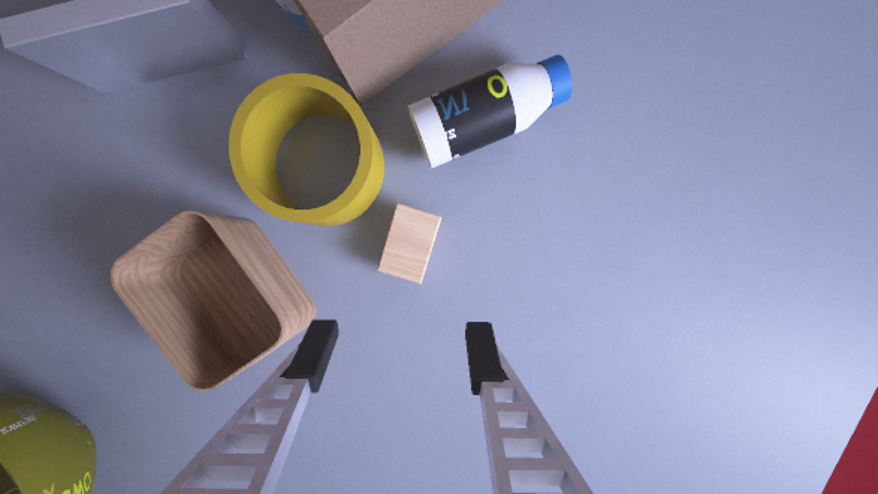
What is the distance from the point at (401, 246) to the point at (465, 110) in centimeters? Roughly 10 centimeters
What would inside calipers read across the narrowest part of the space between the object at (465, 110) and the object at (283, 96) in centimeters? Roughly 3 centimeters
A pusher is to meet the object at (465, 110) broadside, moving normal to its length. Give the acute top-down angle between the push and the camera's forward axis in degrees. Roughly 22°
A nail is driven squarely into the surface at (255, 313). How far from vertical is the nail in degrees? Roughly 0°
